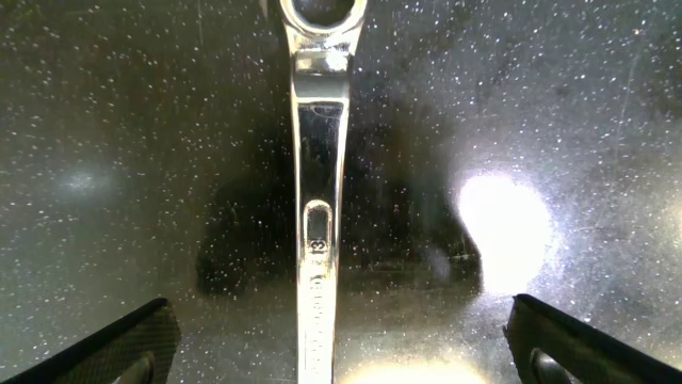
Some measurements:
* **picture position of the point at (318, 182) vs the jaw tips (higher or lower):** higher
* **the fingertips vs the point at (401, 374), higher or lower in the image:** higher
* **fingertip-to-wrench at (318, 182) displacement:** 6 millimetres left, 33 millimetres up, 21 millimetres forward
